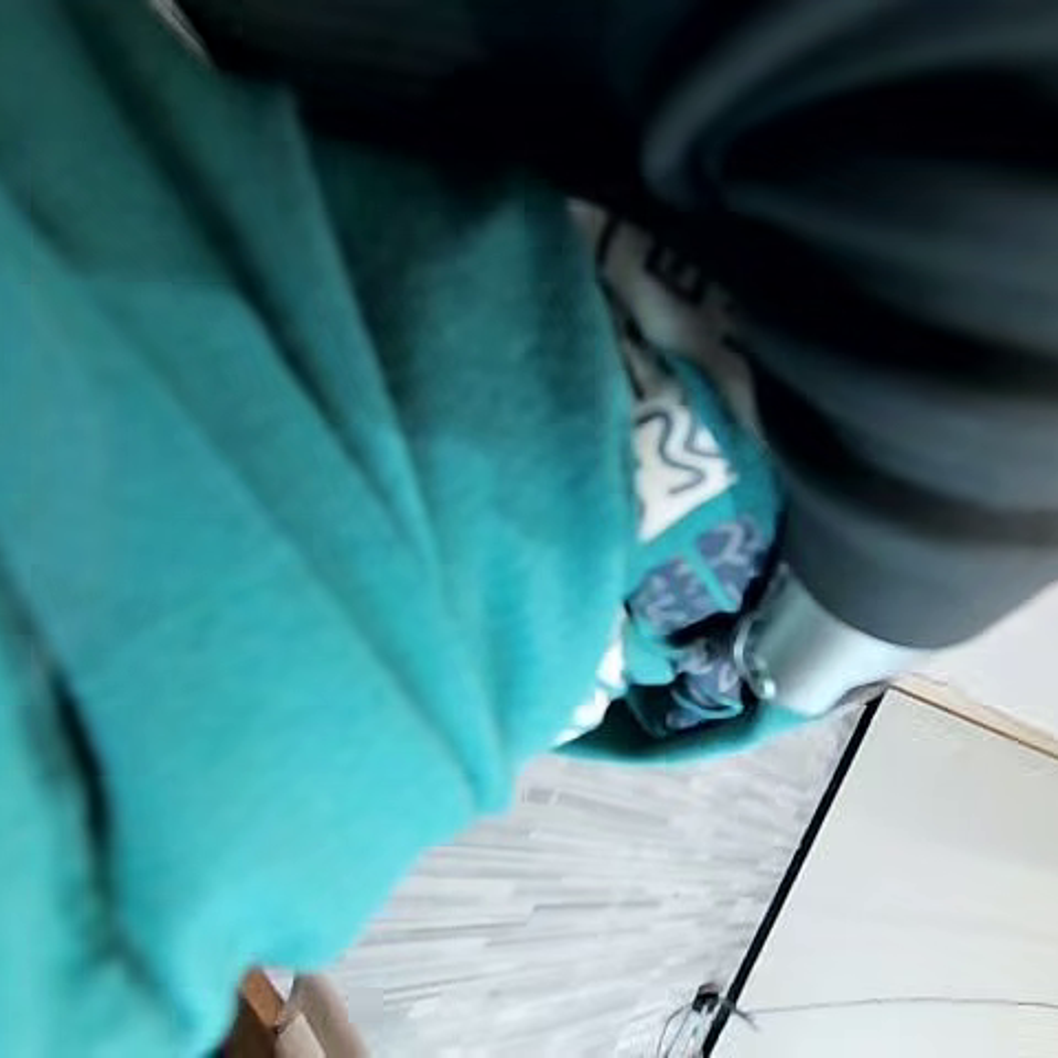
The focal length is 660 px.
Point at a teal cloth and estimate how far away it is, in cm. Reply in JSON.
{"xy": [258, 397], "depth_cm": 6.9}
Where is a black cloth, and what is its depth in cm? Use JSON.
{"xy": [999, 225], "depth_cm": 5.4}
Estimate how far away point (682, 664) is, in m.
0.12
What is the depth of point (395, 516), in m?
0.07
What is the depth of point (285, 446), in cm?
7.0
